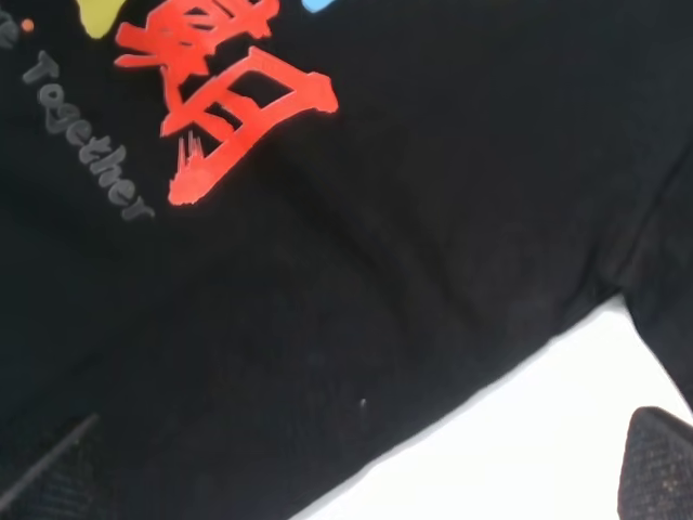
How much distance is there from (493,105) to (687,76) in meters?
0.063

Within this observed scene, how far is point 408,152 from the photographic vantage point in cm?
22.2

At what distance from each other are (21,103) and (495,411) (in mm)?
194

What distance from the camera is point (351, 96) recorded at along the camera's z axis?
22.1 cm

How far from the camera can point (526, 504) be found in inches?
8.93

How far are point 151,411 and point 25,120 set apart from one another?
10.9 cm

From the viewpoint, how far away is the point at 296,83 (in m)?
0.221

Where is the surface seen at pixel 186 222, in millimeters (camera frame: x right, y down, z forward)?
(-54, -15, 223)

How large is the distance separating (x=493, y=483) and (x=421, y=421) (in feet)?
0.106

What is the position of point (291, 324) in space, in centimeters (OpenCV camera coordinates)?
(-1.8, 2.0, 22.4)

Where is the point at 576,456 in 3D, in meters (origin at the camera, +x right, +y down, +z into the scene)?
(0.080, 0.065, 0.225)

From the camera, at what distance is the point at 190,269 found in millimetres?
224

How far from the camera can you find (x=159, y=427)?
228 millimetres

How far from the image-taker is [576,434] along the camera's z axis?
224mm

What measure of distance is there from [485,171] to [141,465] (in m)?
0.157

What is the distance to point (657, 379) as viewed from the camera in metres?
0.221

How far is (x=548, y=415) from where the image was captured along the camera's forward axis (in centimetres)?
22.5

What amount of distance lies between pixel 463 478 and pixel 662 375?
2.96 inches
